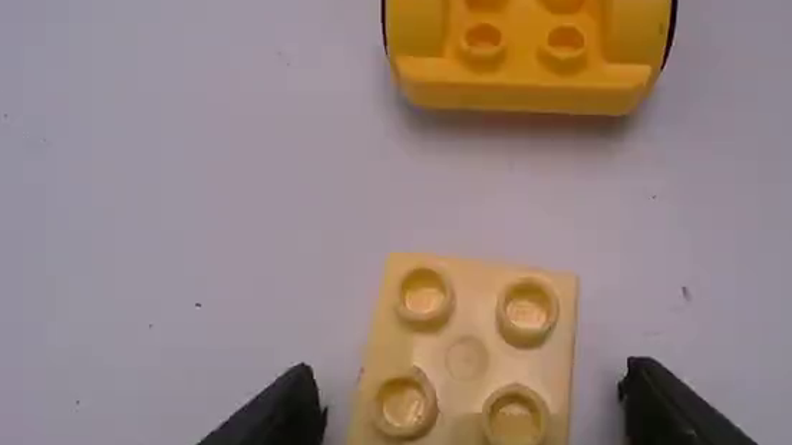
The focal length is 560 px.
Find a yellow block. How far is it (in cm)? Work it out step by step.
Pixel: (511, 17)
Edge pixels: (385, 12), (669, 12)
Apparent size = 669 - 385 = 284 px
True size ~ 5.6 cm
Distance = focal length * true size / apparent size = 560 * 5.6 / 284 = 11.0 cm
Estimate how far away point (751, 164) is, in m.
0.122
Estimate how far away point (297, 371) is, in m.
0.087
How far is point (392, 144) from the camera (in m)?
0.127
